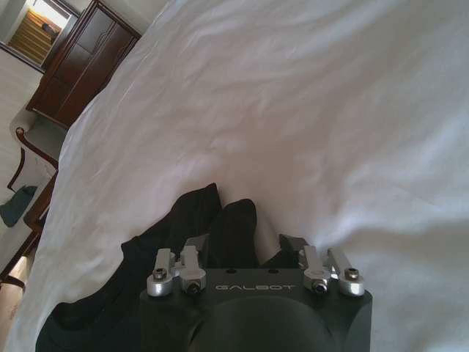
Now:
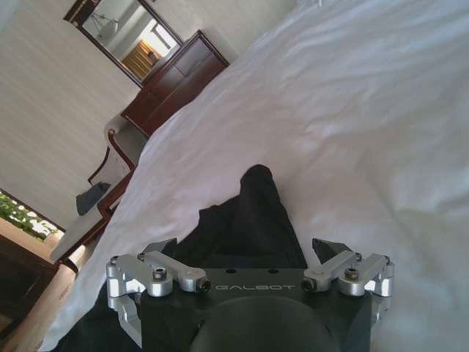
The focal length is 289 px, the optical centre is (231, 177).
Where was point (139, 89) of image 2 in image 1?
[41, 74]
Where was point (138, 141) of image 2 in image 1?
[57, 133]
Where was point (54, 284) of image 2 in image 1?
[1, 305]
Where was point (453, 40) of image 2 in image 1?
[327, 50]
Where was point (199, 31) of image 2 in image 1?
[96, 0]
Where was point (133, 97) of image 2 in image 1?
[36, 85]
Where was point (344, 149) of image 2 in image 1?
[245, 173]
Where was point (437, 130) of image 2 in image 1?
[317, 160]
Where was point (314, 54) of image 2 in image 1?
[212, 47]
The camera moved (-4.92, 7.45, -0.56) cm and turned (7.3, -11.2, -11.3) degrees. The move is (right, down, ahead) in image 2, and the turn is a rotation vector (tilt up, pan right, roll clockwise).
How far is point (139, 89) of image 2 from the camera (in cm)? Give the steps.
In image 1: (41, 74)
Lens distortion: small
Corrected for the turn = (41, 74) rotated by (-7.3, 11.2, 11.3) degrees = (135, 96)
Parallax in y = 96 − 89 = 7 px, too small to triangulate
Estimated depth ≈ 314.1 cm
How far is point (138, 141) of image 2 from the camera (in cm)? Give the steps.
In image 1: (57, 133)
Lens distortion: small
Corrected for the turn = (57, 133) rotated by (-7.3, 11.2, 11.3) degrees = (136, 148)
Parallax in y = 148 − 141 = 7 px, too small to triangulate
Estimated depth ≈ 306.7 cm
